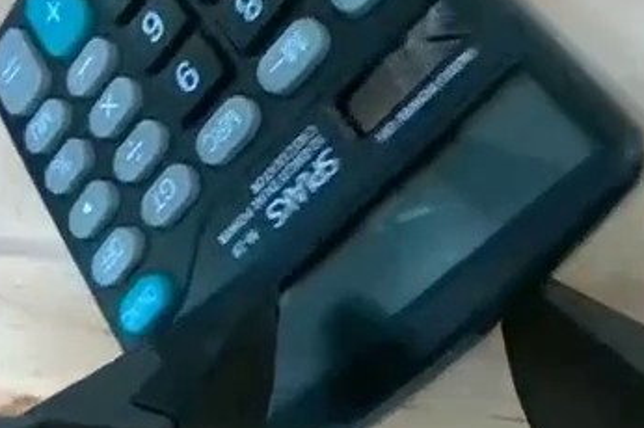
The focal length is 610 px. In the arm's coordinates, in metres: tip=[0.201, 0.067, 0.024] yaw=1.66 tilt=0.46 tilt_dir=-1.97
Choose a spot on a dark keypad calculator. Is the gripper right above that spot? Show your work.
Dark keypad calculator: at (263, 41)
Going straight down, the gripper lands at: (407, 296)
Gap right in the image ≈ -0.032 m
Gap up in the image ≈ 0.046 m
Image right, in the arm's axes = (cos(yaw), sin(yaw)) = (cos(1.66), sin(1.66)) = (-0.089, 0.996)
Image up, in the arm's axes = (-sin(yaw), cos(yaw)) = (-0.996, -0.089)
Move = gap right · image right + gap up · image up = -0.032 · (-0.089, 0.996) + 0.046 · (-0.996, -0.089) = (-0.043, -0.036) m
Goal = tip + move = (0.201, 0.067) + (-0.043, -0.036) = (0.158, 0.031) m
Distance to move = √((-0.043)² + (-0.036)²) = 0.056 m
Lined up (within 0.02 m)? 0.056 ≥ 0.02, so no
